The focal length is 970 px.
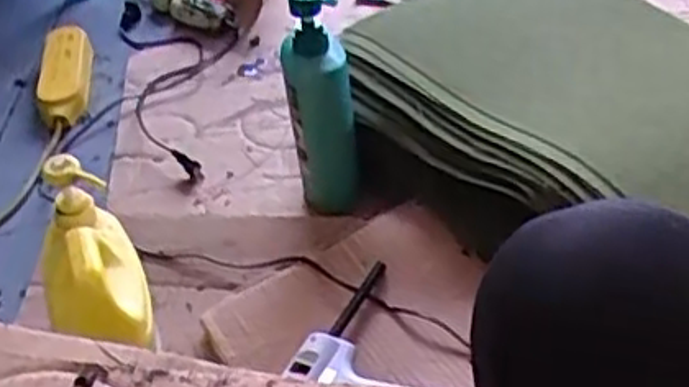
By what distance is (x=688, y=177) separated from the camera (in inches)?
33.40

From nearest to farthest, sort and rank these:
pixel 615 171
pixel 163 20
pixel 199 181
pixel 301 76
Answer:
pixel 615 171 → pixel 301 76 → pixel 199 181 → pixel 163 20

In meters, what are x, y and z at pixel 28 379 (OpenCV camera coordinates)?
(-0.159, 0.094, 0.500)

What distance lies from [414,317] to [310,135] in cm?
21.7

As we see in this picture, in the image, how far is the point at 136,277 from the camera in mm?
788

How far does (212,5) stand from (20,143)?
1.041 feet

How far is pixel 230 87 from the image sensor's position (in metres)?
1.28

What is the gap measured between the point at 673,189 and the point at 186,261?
0.50 metres

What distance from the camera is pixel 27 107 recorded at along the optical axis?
1260mm

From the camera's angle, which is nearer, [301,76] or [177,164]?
[301,76]

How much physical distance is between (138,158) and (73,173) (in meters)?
0.40

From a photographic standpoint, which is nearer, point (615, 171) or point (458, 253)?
point (615, 171)

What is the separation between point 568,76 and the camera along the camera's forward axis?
945 mm

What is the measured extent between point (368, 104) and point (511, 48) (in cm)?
16.2

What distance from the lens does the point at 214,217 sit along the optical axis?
104.7 cm

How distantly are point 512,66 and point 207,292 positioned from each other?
0.38 m

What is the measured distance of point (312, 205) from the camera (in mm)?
1084

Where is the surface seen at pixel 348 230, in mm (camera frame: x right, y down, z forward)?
(4, 38, 1007)

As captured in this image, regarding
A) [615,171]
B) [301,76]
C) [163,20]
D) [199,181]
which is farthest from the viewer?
[163,20]

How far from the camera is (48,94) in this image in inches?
48.70

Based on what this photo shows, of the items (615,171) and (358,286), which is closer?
(615,171)

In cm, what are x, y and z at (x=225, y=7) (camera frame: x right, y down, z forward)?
(-16.2, -25.4, 133.0)

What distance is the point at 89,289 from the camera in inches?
27.70
